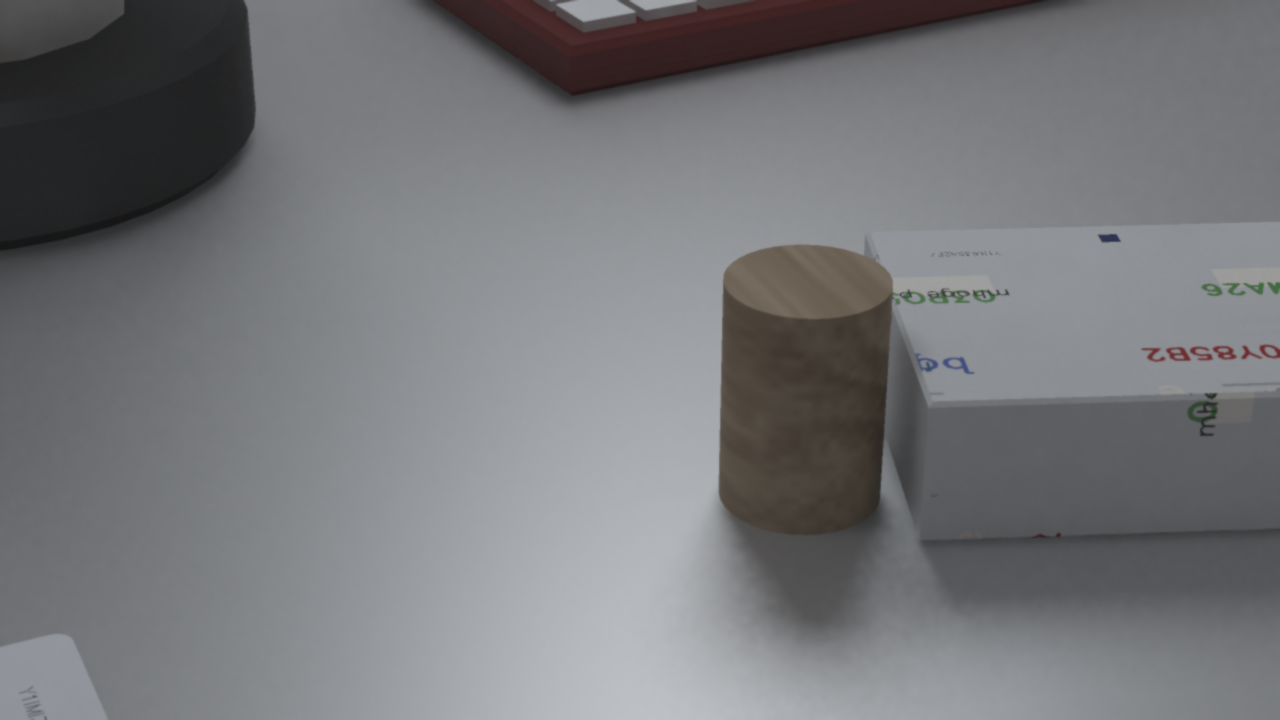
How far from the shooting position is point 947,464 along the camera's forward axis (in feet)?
1.306

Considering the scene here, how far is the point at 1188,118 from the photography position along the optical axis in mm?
586

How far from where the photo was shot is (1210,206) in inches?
21.14

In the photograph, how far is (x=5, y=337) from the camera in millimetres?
476

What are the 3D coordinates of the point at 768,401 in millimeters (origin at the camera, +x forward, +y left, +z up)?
(397, -23, -7)

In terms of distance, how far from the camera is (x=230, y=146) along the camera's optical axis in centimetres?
54.9

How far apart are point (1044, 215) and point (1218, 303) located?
0.357ft

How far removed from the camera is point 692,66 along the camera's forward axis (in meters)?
0.612

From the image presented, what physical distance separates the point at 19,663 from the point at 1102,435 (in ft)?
0.619

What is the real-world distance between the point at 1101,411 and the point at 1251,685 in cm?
5.5

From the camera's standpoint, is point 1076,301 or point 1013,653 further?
point 1076,301

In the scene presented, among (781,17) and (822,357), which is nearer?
(822,357)

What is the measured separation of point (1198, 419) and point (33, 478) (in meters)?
0.214

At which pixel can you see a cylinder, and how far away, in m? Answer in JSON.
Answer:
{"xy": [803, 388], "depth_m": 0.394}

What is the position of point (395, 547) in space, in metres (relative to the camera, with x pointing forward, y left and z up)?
(0.404, 0.044, -0.034)

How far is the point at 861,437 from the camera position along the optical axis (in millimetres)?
403

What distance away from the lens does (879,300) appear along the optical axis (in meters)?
0.394

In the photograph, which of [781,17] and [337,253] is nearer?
[337,253]
